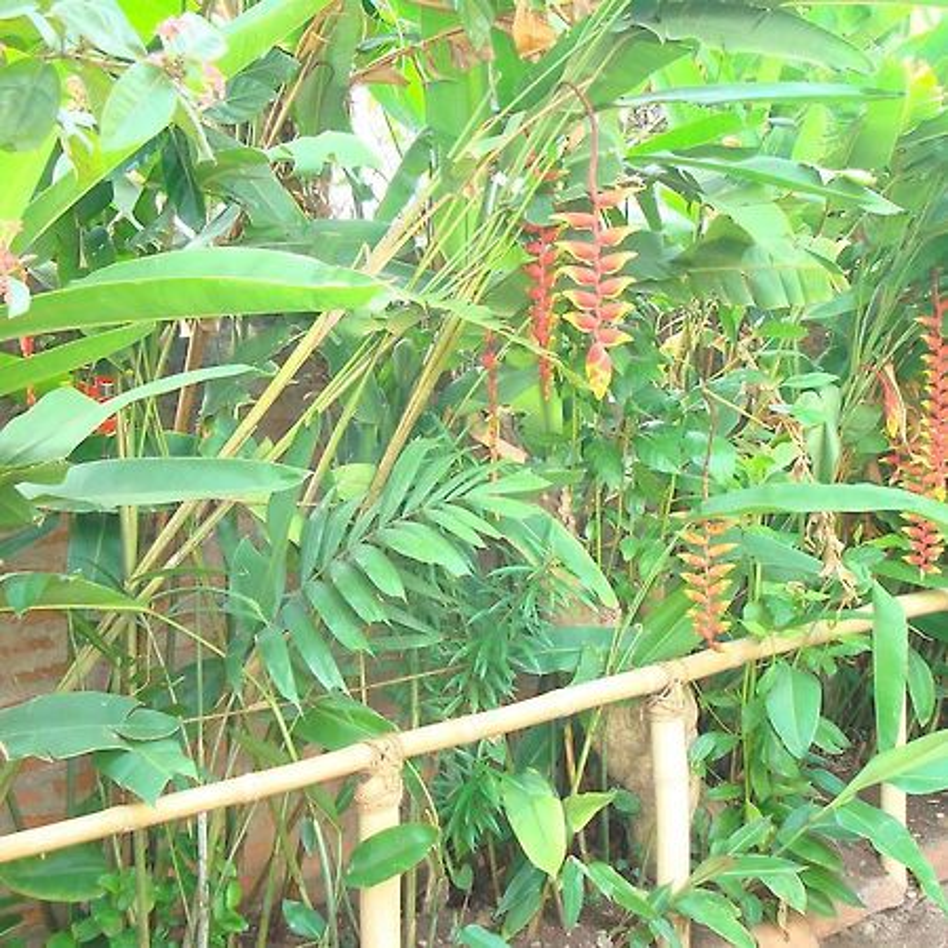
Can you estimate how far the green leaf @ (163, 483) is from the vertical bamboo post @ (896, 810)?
2.19m
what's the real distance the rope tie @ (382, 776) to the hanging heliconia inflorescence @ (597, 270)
1.00m
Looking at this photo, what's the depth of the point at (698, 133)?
3.37m
